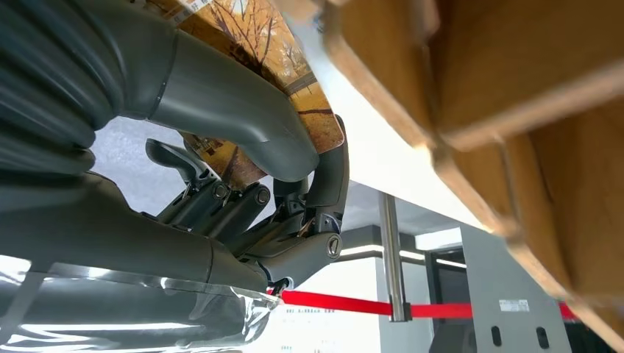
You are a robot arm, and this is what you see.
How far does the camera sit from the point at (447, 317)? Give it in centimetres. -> 111 centimetres.
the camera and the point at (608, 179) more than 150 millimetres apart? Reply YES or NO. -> NO.
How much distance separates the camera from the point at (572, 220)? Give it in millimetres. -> 69 millimetres.
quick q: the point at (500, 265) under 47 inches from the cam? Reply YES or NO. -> YES.
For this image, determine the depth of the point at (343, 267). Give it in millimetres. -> 2684 millimetres.
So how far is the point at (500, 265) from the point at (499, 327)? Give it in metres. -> 0.16 metres.
